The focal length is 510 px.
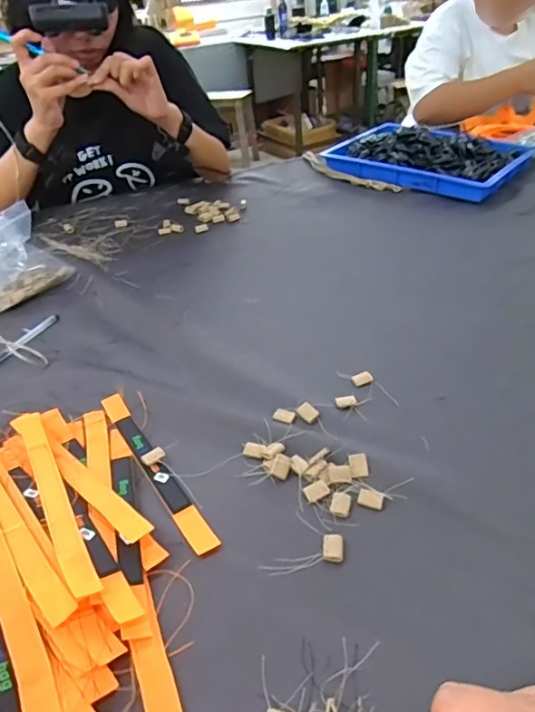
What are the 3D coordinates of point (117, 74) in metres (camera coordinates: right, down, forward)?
(-0.219, -0.412, 0.747)

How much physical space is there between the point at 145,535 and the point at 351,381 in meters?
0.257

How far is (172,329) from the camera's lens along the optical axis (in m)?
0.637

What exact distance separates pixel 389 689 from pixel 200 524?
17.7 centimetres

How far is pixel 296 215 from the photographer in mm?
866

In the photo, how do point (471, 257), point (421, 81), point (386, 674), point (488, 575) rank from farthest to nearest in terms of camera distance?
1. point (421, 81)
2. point (471, 257)
3. point (488, 575)
4. point (386, 674)

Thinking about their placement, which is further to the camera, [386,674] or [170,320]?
[170,320]

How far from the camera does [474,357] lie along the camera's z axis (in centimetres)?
55.8

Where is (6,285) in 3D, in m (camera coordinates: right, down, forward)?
(-0.370, -0.100, 0.725)

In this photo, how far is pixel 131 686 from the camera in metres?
0.321

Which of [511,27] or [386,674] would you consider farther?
[511,27]

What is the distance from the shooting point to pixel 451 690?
21.1 centimetres

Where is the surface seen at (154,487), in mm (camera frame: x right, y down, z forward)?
(-99, 116, 450)

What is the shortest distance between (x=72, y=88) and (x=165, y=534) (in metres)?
0.661

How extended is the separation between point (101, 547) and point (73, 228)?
65.6cm

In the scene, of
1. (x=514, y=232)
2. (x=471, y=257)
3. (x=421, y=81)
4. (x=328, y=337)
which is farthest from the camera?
(x=421, y=81)

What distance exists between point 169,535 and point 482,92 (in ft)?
4.485

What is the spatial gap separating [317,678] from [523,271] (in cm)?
54.2

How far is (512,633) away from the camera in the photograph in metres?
0.334

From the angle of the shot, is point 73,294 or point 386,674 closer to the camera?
point 386,674

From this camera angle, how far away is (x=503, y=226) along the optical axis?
78.4cm

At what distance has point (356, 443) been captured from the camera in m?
0.474

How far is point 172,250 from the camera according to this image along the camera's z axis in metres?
0.812
